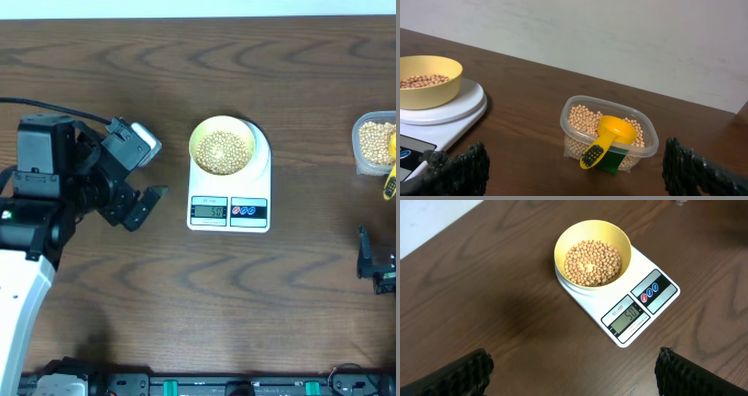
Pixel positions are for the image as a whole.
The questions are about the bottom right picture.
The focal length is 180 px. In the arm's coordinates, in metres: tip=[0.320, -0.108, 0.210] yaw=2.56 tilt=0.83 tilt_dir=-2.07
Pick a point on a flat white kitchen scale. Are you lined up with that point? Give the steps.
Flat white kitchen scale: at (604, 303)
Spot straight below the gripper: (585, 365)
Error right in the image ≈ 0.032 m
Error up in the image ≈ 0.100 m
Image right, in the arm's axes = (cos(yaw), sin(yaw)) = (cos(2.56), sin(2.56)) = (-0.836, 0.549)
Image up, in the arm's axes = (-sin(yaw), cos(yaw)) = (-0.549, -0.836)
Move = error right × image right + error up × image up = 0.032 × (-0.836, 0.549) + 0.100 × (-0.549, -0.836) = (-0.082, -0.066) m
Goal = tip + move = (0.320, -0.108) + (-0.082, -0.066) = (0.238, -0.174) m
Distance to move = √((-0.082)² + (-0.066)²) = 0.105 m
Lined up (within 0.02 m)? 0.105 ≥ 0.02, so no
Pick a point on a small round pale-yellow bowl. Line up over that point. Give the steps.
Small round pale-yellow bowl: at (563, 242)
Spot straight below the gripper: (585, 365)
Error right in the image ≈ -0.033 m
Error up in the image ≈ 0.192 m
Image right, in the arm's axes = (cos(yaw), sin(yaw)) = (cos(2.56), sin(2.56)) = (-0.836, 0.549)
Image up, in the arm's axes = (-sin(yaw), cos(yaw)) = (-0.549, -0.836)
Move = error right × image right + error up × image up = -0.033 × (-0.836, 0.549) + 0.192 × (-0.549, -0.836) = (-0.078, -0.179) m
Goal = tip + move = (0.320, -0.108) + (-0.078, -0.179) = (0.242, -0.287) m
Distance to move = √((-0.078)² + (-0.179)²) = 0.195 m
Lined up to begin with (within 0.02 m)? 0.195 ≥ 0.02, so no
